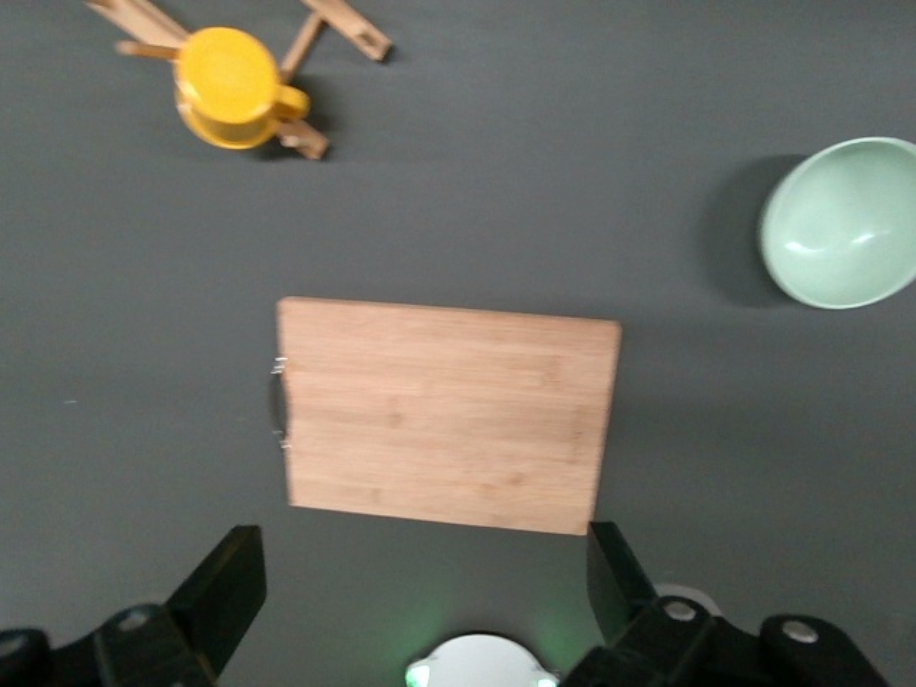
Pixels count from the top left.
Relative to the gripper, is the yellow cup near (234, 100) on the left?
Yes
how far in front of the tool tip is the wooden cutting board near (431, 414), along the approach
40.2 cm
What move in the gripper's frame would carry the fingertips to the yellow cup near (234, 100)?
Left: 15.8 cm, up: 22.3 cm, forward: 26.0 cm
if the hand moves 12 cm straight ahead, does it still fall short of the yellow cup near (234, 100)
Yes
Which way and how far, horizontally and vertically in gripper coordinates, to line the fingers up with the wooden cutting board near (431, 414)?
Left: 2.2 cm, down: 3.9 cm
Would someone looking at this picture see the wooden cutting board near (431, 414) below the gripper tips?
No
